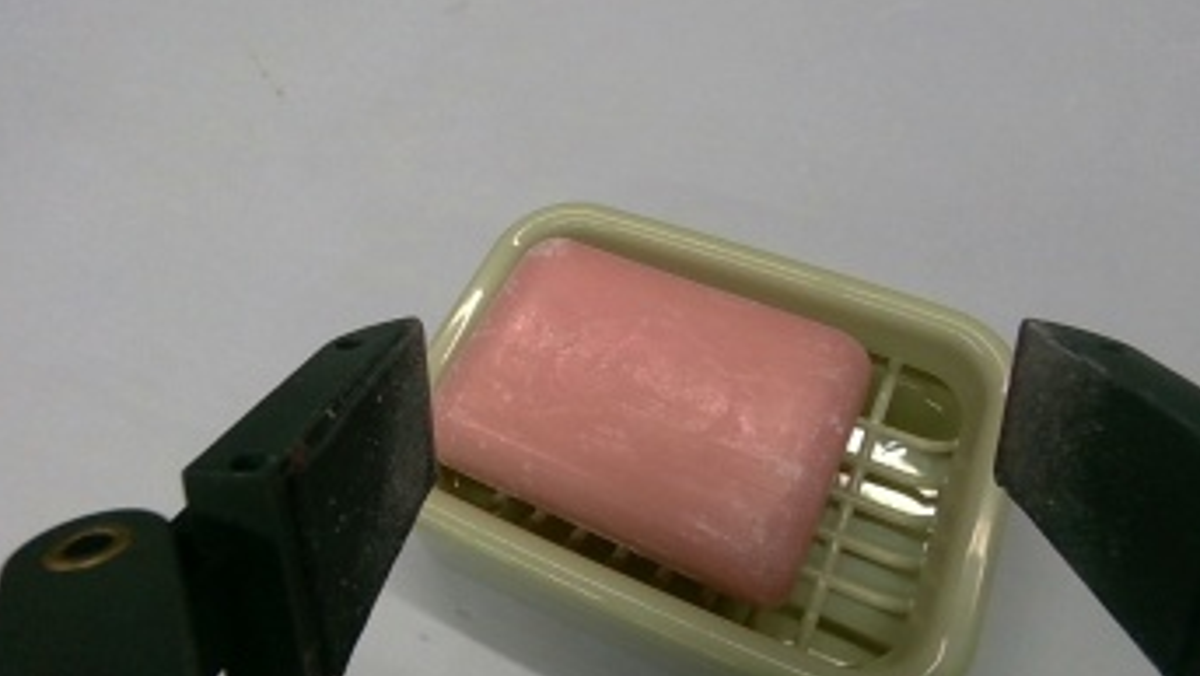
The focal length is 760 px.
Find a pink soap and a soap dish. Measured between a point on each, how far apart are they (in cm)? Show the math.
Pink soap: at (645, 401), depth ≈ 14.2 cm
Soap dish: at (848, 660), depth ≈ 13.9 cm
Offset across the image ≈ 6.0 cm
Depth offset = 14.2 − 13.9 = 0.3 cm
Straight-line distance = √(offset across the image² + depth offset²) = √(6.0² + 0.3²) = 6.0 cm
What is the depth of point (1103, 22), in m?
0.24
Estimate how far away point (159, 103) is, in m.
0.27
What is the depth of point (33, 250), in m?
0.24
